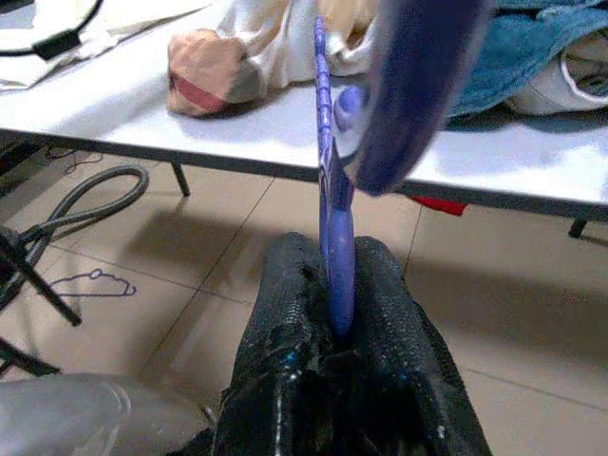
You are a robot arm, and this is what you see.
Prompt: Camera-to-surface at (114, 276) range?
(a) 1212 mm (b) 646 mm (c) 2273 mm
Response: (a)

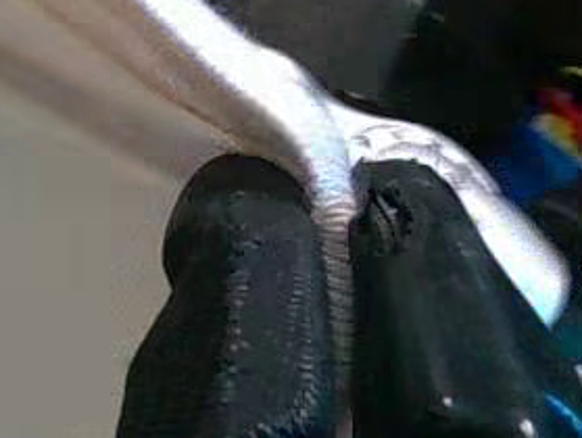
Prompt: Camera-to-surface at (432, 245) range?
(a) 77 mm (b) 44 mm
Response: (a)

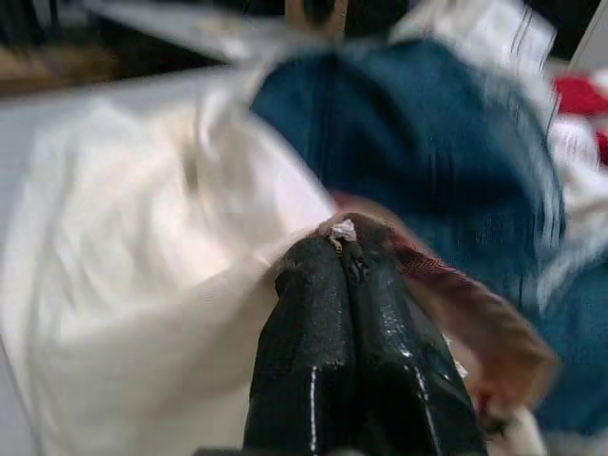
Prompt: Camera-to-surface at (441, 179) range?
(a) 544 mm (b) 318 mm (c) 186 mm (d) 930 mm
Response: (c)

